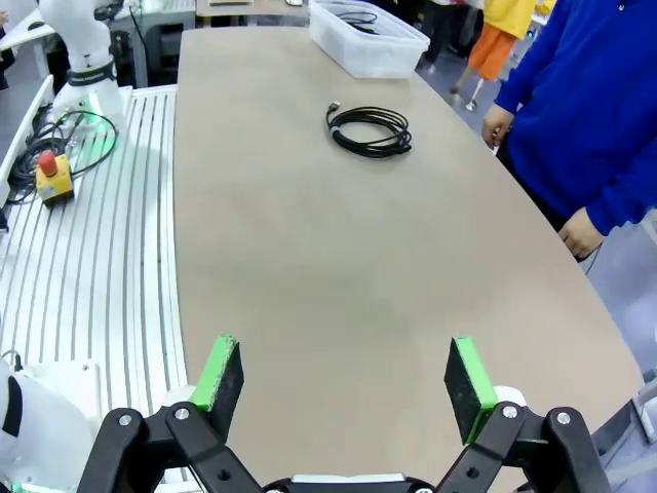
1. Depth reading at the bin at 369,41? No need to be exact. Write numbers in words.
Seventy centimetres.
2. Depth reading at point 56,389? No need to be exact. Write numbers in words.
Thirty-nine centimetres.
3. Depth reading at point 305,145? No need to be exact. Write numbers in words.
Fifty-nine centimetres.
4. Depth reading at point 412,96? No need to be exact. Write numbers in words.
Seventy-eight centimetres.
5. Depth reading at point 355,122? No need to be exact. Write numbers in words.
Sixty-six centimetres.
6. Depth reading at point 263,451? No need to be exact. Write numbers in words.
Thirty centimetres.
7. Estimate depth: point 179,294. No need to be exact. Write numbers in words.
Thirty-nine centimetres.
